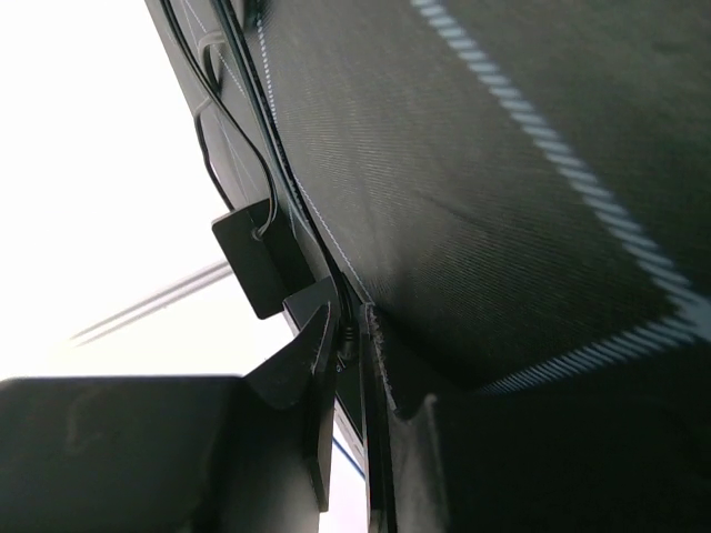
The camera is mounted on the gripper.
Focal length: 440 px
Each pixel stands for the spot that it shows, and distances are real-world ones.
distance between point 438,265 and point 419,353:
1.9 in.
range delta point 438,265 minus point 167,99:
-17.0 in.
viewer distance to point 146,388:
1.4 in.
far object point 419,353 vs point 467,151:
Point 419,353.
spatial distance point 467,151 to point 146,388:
1.9 in.
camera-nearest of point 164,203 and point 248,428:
Point 248,428.
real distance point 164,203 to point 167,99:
7.0 in.
